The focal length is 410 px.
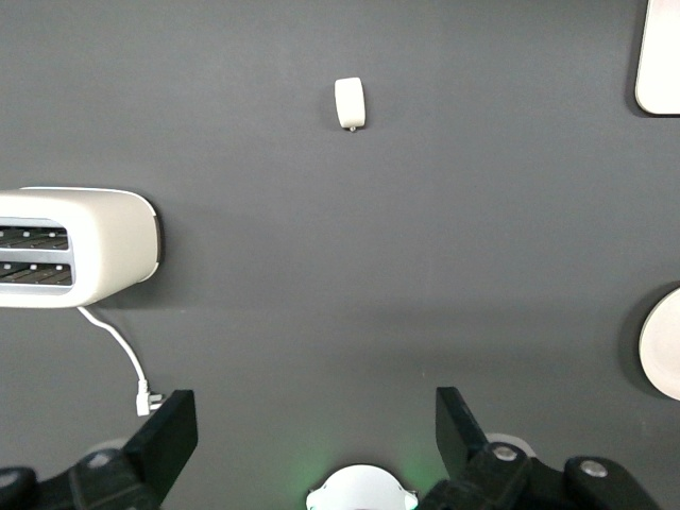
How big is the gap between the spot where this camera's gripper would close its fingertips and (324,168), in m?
0.47

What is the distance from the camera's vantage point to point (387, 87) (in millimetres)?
564

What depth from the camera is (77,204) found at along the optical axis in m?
0.46

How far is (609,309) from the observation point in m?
0.62

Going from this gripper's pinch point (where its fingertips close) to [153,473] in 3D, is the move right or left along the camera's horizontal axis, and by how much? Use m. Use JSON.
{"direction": "left", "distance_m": 0.045}

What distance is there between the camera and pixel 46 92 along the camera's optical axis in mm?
576

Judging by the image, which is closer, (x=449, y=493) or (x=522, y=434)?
(x=449, y=493)

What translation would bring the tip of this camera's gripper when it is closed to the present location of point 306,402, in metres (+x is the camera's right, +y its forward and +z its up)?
(-0.049, 0.500, -0.168)

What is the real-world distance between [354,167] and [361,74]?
0.409 feet

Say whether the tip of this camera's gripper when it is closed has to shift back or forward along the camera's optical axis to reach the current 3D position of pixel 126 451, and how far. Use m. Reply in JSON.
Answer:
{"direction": "back", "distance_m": 0.048}

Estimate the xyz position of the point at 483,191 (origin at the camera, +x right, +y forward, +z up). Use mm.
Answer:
(202, 589, 97)

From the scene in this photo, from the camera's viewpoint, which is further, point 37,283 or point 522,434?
point 522,434

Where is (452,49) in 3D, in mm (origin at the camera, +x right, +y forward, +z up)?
(147, 551, 283)

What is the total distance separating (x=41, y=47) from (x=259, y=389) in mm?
583

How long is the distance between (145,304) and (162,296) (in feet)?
0.10

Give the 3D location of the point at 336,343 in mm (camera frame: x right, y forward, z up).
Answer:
(-11, 642, -131)

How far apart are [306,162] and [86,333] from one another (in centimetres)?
44.4

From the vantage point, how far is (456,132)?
57.4 centimetres

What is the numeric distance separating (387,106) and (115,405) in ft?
2.10

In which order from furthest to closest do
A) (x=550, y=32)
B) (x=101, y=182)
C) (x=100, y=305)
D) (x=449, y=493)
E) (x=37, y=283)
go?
(x=100, y=305) > (x=101, y=182) > (x=550, y=32) > (x=37, y=283) > (x=449, y=493)

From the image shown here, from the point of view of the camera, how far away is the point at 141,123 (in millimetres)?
582

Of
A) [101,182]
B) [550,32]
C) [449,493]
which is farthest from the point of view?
[101,182]

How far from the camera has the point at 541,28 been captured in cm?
54.3

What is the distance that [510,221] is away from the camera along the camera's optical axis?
1.958 ft

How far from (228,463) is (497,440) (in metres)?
0.45

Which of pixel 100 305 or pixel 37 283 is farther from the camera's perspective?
pixel 100 305

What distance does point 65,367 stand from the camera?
0.66 meters
